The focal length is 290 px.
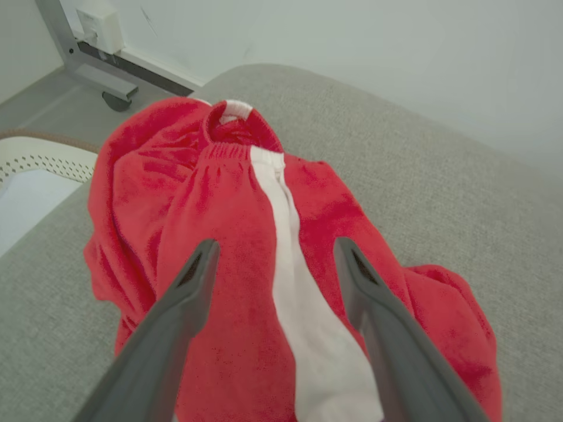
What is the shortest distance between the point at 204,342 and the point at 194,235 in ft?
0.126

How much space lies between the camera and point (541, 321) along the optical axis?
0.160 m

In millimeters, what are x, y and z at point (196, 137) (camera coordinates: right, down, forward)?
(-52, -45, 171)

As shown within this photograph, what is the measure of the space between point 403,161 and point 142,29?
684mm

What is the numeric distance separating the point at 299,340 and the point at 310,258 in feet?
0.107

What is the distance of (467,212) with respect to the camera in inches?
7.85

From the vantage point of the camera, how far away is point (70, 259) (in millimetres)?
150

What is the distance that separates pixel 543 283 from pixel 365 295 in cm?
17.0

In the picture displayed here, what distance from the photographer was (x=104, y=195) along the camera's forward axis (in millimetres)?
136

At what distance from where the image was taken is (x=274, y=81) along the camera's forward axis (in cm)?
27.4

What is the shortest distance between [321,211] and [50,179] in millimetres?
548

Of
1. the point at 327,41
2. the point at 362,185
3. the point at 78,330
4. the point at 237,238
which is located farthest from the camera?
the point at 327,41

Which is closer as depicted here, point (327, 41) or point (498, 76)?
point (498, 76)

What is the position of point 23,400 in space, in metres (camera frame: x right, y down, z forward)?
(-0.109, 0.080, 0.112)

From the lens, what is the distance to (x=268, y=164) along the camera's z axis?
0.134 m

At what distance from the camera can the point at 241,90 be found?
10.17 inches

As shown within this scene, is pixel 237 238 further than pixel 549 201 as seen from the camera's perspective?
No

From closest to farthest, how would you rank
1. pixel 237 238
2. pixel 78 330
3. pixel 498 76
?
pixel 237 238
pixel 78 330
pixel 498 76

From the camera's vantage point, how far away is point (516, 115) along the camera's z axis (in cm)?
43.3

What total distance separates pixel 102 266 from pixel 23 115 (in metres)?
0.709

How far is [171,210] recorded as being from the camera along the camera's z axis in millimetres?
121

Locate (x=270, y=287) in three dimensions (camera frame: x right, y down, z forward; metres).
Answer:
(-0.005, 0.028, 0.106)

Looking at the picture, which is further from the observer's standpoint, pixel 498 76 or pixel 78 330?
pixel 498 76
